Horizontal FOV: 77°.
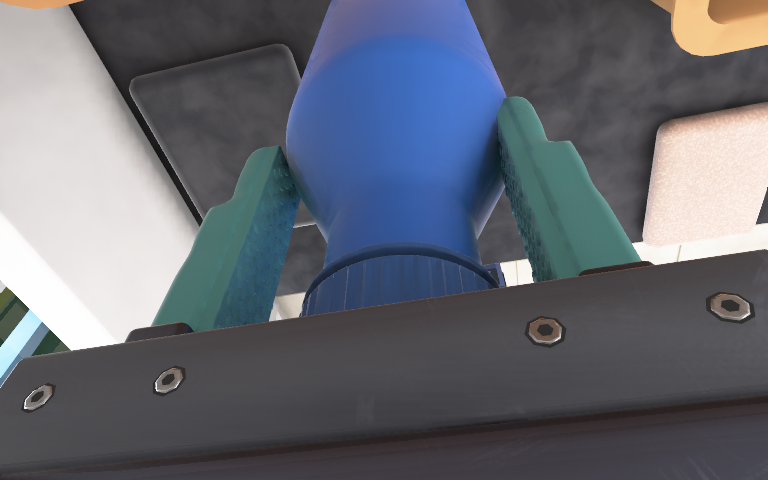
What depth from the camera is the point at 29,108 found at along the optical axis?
0.407 meters

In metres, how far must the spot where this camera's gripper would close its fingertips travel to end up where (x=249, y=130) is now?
0.412

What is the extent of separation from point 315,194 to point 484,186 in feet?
0.142

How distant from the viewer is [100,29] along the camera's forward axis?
489mm

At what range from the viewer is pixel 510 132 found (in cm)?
12.3

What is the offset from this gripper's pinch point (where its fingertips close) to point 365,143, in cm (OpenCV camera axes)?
(-0.6, 0.4, -3.5)

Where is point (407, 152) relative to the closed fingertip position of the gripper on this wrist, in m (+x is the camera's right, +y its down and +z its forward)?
(0.004, 0.007, -0.038)

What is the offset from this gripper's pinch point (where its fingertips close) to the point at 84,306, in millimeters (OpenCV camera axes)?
(-268, 86, 281)

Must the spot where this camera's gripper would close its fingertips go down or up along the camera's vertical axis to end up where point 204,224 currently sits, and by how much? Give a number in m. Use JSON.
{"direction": "down", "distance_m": 0.023}

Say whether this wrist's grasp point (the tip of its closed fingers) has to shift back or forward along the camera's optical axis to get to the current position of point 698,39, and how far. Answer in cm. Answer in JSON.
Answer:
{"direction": "forward", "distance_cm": 21.9}

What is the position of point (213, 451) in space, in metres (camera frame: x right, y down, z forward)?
(-0.020, 0.025, 0.058)

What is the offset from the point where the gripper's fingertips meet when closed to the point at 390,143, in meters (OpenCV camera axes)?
(0.000, 0.005, -0.036)

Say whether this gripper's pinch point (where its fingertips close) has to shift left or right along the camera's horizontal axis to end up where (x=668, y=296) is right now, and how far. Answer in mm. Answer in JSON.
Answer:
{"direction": "right", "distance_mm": 33}

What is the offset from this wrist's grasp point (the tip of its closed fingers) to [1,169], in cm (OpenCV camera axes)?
(-29.5, -2.7, 22.3)

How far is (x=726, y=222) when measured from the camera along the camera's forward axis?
0.591 metres

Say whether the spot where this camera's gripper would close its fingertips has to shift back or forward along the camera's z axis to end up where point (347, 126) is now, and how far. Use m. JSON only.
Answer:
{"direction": "back", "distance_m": 0.030}

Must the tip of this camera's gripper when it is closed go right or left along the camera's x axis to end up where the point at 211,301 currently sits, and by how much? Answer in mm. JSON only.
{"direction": "left", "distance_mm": 37}

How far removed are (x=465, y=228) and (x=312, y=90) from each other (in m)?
0.061

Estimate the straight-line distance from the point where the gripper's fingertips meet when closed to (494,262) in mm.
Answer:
555

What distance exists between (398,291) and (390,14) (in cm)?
10.2
